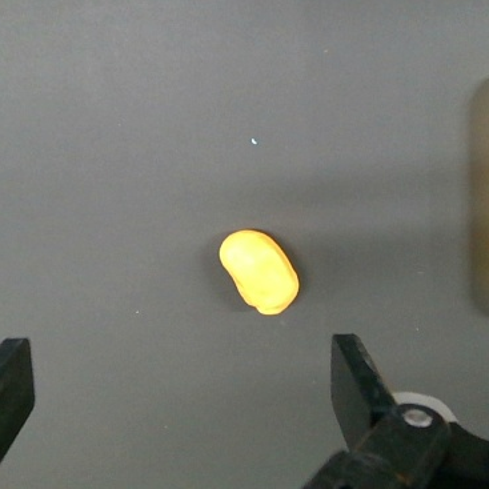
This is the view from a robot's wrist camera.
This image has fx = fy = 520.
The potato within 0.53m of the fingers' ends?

Yes.

